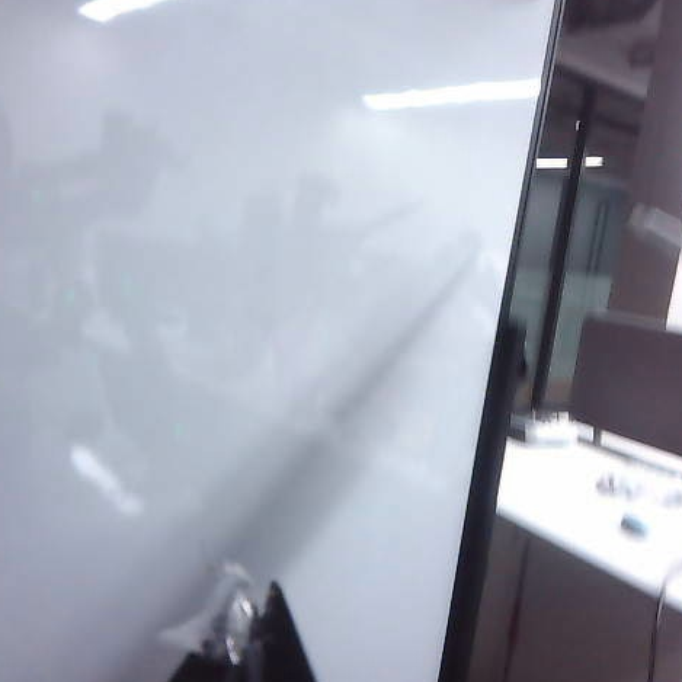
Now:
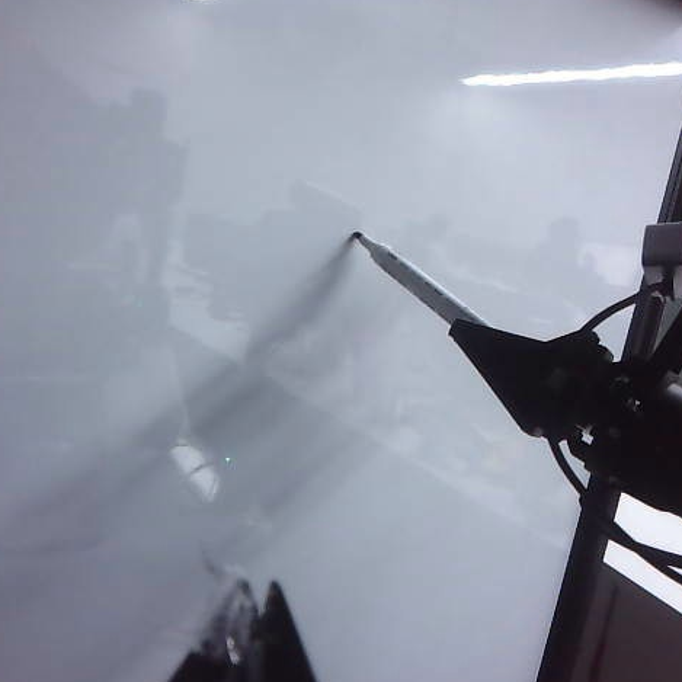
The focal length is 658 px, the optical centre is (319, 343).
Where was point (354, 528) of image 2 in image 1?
[283, 429]
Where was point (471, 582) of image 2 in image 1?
[388, 490]
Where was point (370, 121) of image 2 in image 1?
[283, 62]
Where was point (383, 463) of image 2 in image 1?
[306, 370]
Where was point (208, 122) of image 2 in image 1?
[147, 49]
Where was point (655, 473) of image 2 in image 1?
moved
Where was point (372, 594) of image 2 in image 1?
[301, 493]
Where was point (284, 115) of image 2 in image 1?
[210, 49]
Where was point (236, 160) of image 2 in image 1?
[171, 84]
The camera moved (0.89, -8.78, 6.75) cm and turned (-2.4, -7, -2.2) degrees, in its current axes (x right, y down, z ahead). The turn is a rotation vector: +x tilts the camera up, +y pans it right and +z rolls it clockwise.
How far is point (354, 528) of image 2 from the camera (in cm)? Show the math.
Match in image 1: (283, 429)
Lens distortion: small
With the camera's turn undone = (283, 429) rotated by (2.4, 7, 2.2) degrees = (361, 401)
Shift in y = 401 - 528 = -127 px
Pixels from centre = 401 - 343 = 58 px
Depth = (focal length * move down - pixels from centre * move ahead) / shift = (658 * (-8.78) - 58 * 6.75) / (-127) = (-5777.24 - 391.5) / (-127) = -6168.74 / (-127) = 48.6 cm
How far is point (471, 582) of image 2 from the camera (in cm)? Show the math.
Match in image 1: (388, 490)
Lens distortion: small
With the camera's turn undone = (388, 490) rotated by (2.4, 7, 2.2) degrees = (464, 468)
Shift in y = 468 - 582 = -114 px
Pixels from centre = 468 - 343 = 125 px
Depth = (focal length * move down - pixels from centre * move ahead) / shift = (658 * (-8.78) - 125 * 6.75) / (-114) = (-5777.24 - 843.75) / (-114) = -6620.99 / (-114) = 58.1 cm
